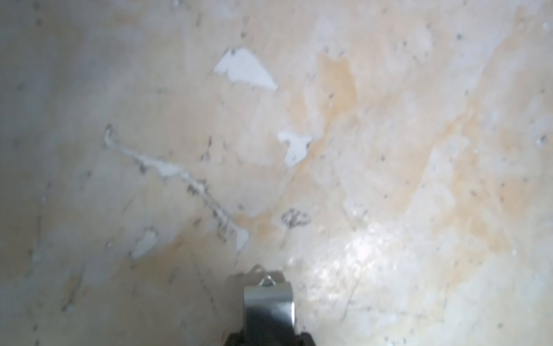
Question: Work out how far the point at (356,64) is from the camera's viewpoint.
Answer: 9.1 cm

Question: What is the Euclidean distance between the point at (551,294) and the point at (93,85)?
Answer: 18.2 cm

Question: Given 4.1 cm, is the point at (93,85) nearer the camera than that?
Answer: no

